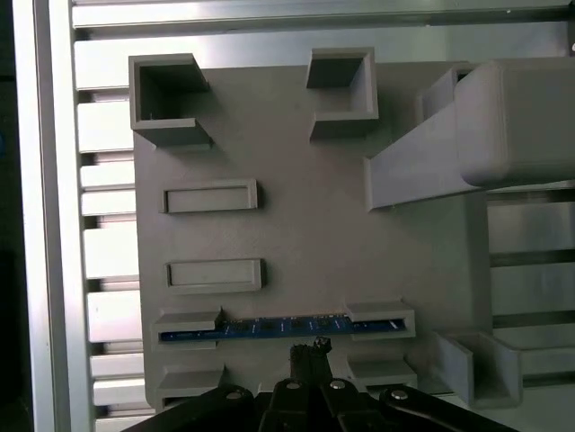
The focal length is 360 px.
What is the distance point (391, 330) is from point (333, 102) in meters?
0.14

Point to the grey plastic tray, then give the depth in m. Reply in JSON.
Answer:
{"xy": [296, 226], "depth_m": 0.218}

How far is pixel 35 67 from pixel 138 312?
168mm

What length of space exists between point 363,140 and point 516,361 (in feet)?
0.48

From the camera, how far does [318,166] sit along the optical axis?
219 mm

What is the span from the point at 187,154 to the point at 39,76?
108 millimetres

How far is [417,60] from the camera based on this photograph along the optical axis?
227 mm

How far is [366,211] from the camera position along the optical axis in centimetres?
22.0

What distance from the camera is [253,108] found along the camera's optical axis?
0.22 meters

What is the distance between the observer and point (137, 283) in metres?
0.22

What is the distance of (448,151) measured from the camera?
10.7 centimetres

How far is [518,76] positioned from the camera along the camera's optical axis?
0.08 m

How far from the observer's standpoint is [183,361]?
216 millimetres

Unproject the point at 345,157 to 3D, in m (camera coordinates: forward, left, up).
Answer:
(0.220, -0.036, 0.039)

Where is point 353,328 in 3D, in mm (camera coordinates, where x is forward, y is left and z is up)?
(196, -37, -59)

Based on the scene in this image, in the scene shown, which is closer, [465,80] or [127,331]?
[465,80]

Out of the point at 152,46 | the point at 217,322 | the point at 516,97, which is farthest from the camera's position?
the point at 152,46

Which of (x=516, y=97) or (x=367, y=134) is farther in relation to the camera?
(x=367, y=134)
